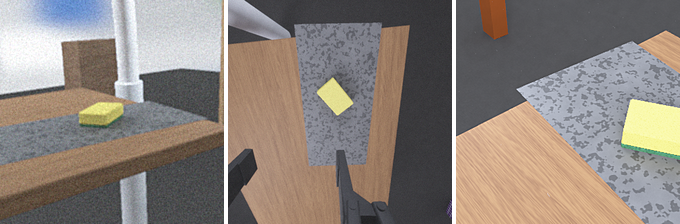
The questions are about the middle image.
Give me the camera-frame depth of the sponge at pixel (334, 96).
14.4 inches

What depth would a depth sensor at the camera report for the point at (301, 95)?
15.2 inches

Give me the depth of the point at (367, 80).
15.3 inches

